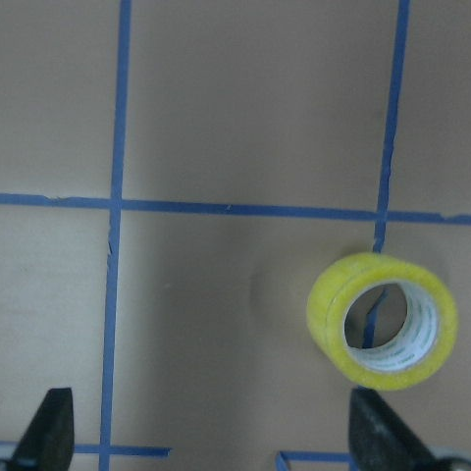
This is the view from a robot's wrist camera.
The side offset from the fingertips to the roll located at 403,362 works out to 185 mm to the right.
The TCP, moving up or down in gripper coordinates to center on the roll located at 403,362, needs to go 76 mm down.
